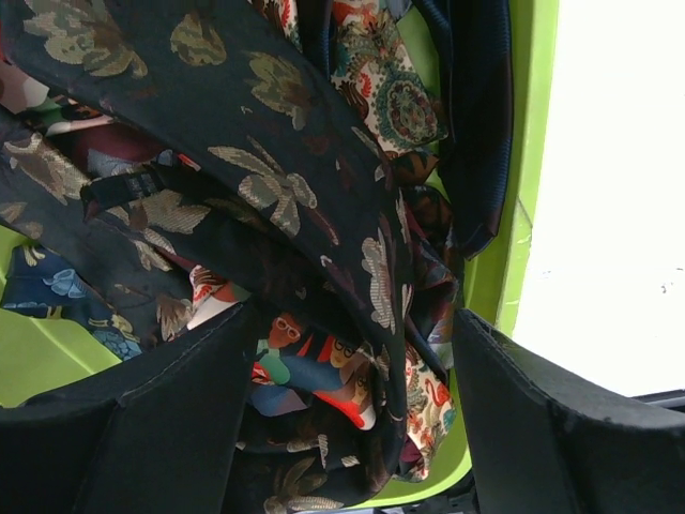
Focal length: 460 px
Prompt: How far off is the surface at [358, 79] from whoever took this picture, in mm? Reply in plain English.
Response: In this image, the depth of the surface at [358, 79] is roughly 202 millimetres.

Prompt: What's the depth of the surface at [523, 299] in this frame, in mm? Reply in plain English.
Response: The depth at the surface at [523, 299] is 309 millimetres.

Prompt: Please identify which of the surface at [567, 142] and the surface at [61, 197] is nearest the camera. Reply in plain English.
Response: Comparing the surface at [567, 142] and the surface at [61, 197], the smaller distance from the camera belongs to the surface at [61, 197].

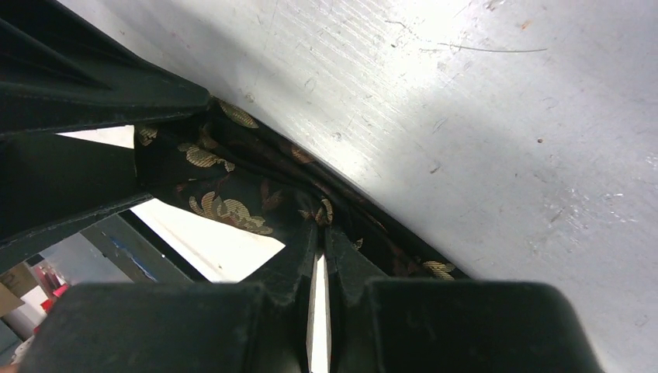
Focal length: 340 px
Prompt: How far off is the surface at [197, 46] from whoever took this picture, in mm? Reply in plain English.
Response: In this image, the depth of the surface at [197, 46] is roughly 143 millimetres.

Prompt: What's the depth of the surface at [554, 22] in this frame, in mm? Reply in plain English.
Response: The depth at the surface at [554, 22] is 79 millimetres.

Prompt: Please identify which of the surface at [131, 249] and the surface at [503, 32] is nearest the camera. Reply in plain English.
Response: Comparing the surface at [131, 249] and the surface at [503, 32], the smaller distance from the camera belongs to the surface at [503, 32].

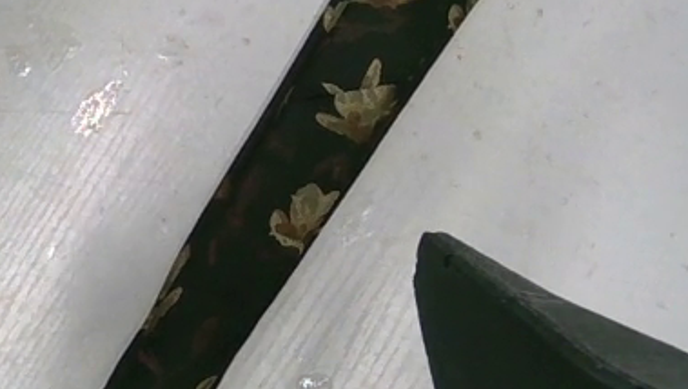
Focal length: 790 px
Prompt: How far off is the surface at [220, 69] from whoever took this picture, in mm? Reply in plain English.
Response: In this image, the depth of the surface at [220, 69] is roughly 276 millimetres.

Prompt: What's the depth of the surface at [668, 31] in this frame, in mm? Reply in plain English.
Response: The depth at the surface at [668, 31] is 310 millimetres.

